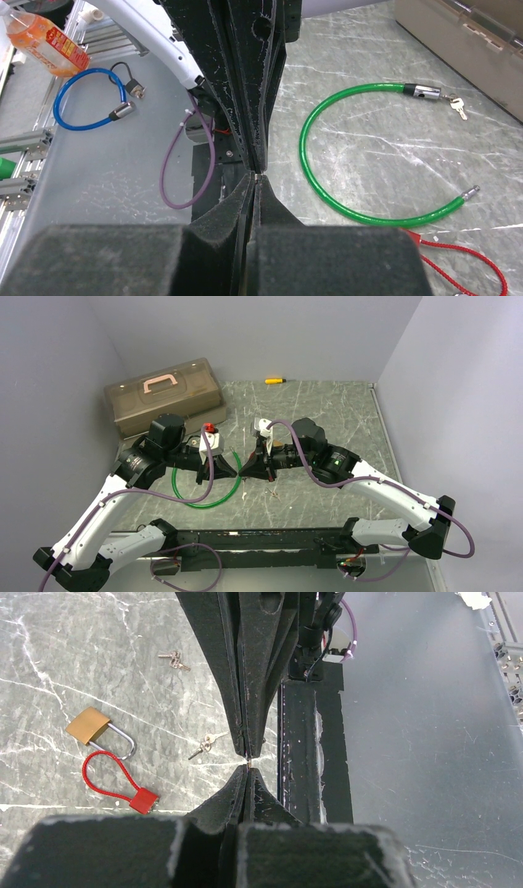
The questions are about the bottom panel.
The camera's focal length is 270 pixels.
Prompt: Which side of the fingers is the brass padlock @ [90, 724] on, and how far over?
A: 282 millimetres right B: 282 millimetres left
Response: B

Prompt: If the gripper moves 500 millimetres in the direction it points, is it still short of the brass padlock @ [90, 724], or not?
A: Yes B: No
Response: B

